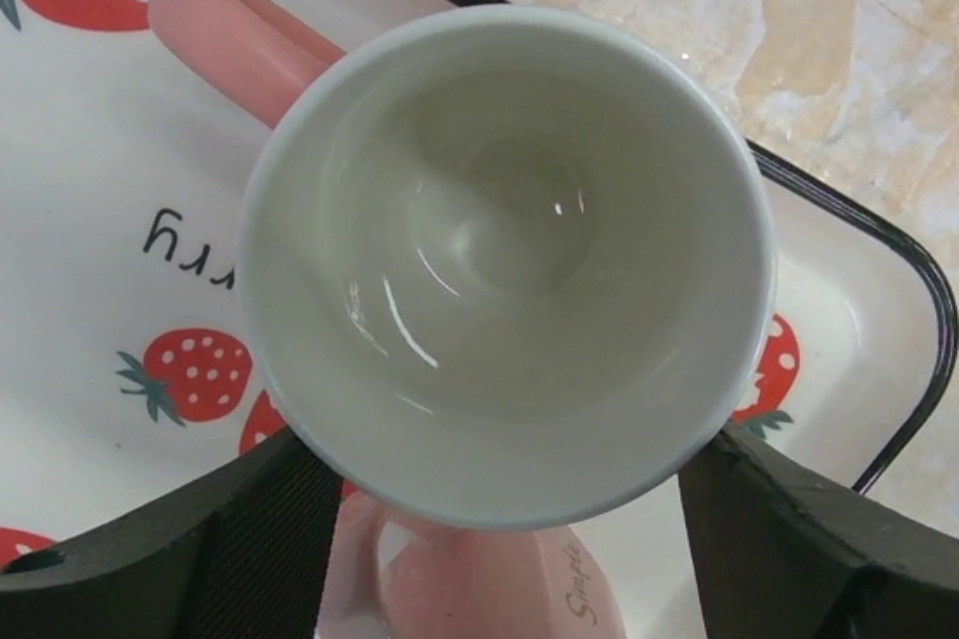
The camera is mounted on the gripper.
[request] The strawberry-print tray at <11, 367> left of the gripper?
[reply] Yes.
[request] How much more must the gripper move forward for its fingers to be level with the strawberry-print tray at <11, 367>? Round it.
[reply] 0.06 m.
